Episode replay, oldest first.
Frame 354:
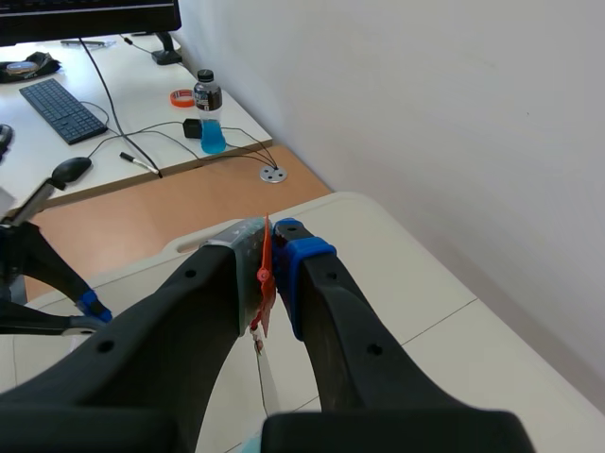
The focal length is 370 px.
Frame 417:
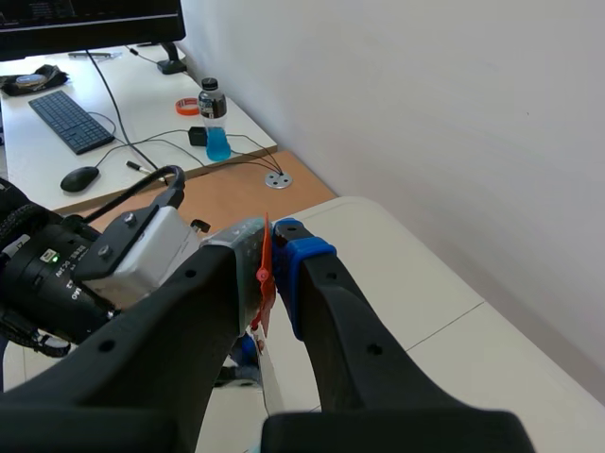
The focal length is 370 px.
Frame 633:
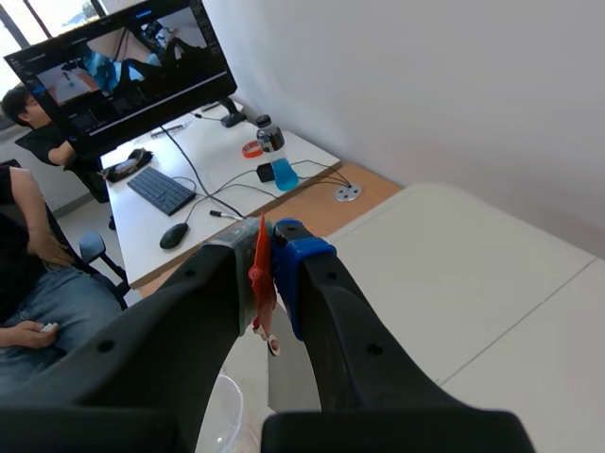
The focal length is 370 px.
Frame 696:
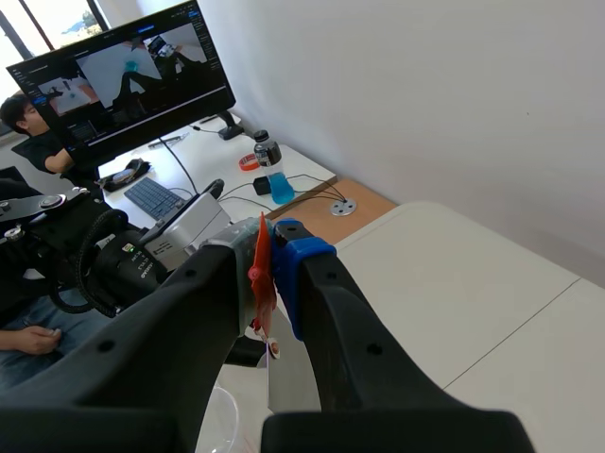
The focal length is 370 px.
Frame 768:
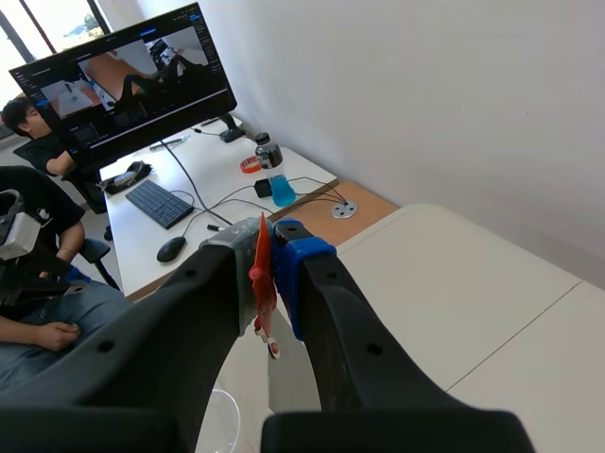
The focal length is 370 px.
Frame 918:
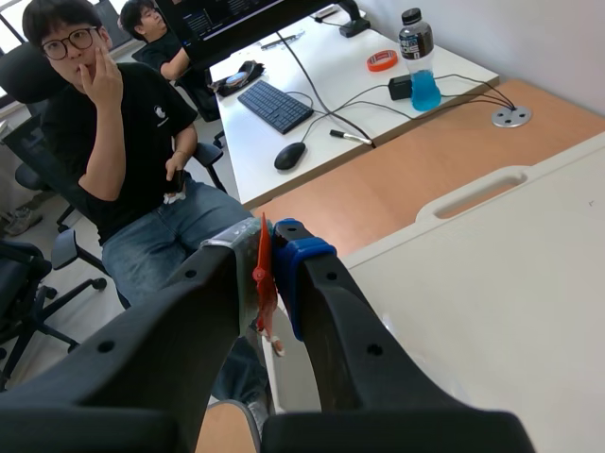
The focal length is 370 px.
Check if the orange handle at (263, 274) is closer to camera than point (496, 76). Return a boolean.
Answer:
true
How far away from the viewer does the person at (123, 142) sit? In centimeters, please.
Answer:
approximately 109.9 cm
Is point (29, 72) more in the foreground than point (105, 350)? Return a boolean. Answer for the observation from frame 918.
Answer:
false
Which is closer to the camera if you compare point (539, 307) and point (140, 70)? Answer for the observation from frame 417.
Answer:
point (539, 307)
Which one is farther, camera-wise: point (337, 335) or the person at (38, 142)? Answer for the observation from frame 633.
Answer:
the person at (38, 142)
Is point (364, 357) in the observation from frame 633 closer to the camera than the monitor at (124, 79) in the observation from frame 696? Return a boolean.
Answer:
true
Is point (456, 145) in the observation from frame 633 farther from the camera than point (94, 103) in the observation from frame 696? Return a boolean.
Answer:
false
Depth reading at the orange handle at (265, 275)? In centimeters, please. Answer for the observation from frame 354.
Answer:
approximately 11.7 cm
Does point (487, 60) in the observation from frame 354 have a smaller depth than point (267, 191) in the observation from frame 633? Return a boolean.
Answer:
true
